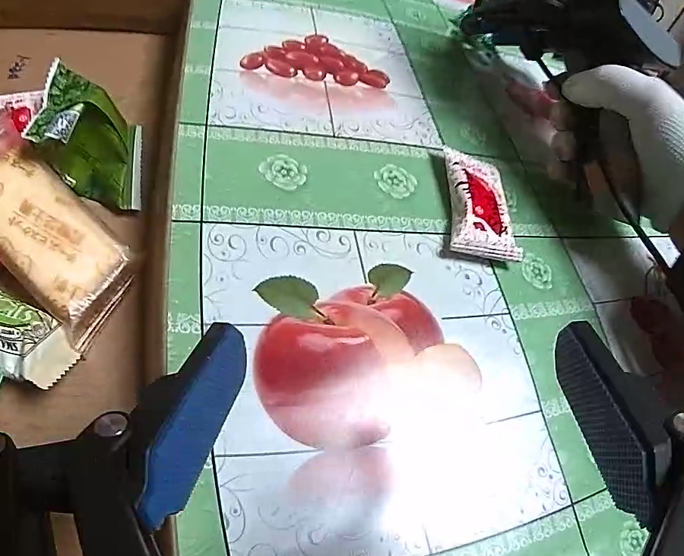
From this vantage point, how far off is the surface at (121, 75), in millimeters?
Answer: 215
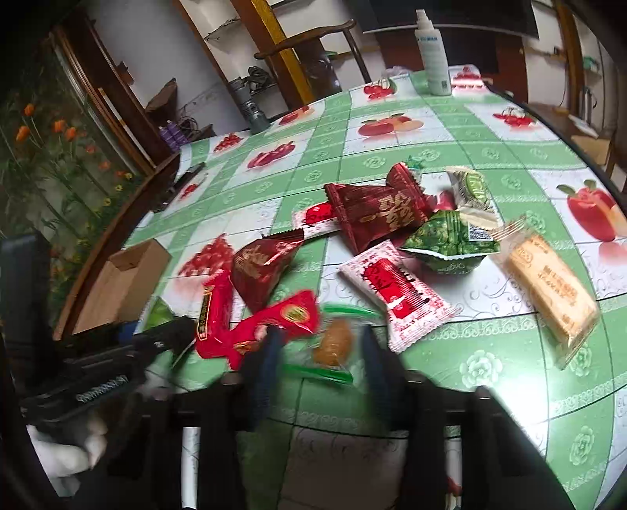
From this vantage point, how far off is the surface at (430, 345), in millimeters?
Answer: 110
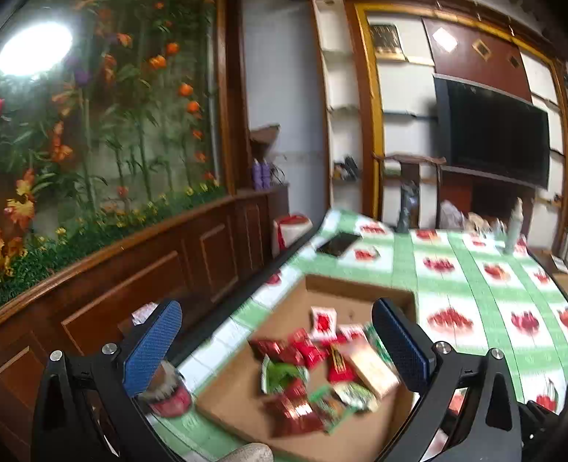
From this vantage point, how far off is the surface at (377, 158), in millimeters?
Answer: 1133
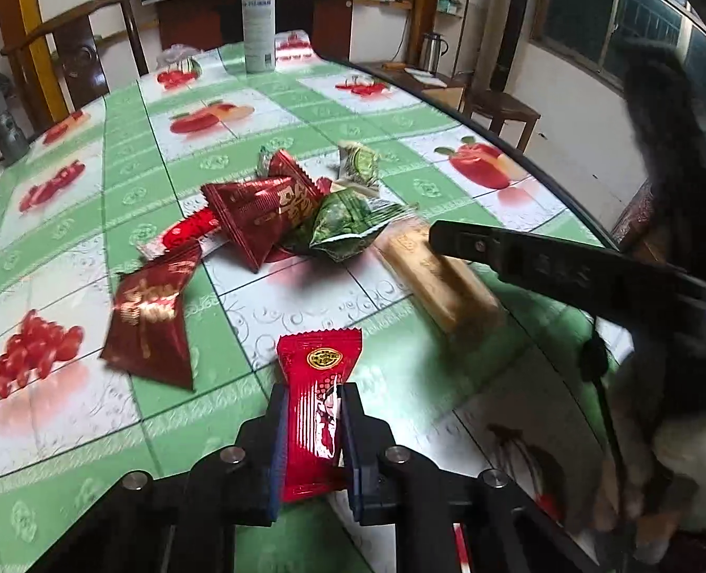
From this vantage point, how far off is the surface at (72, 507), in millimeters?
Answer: 76
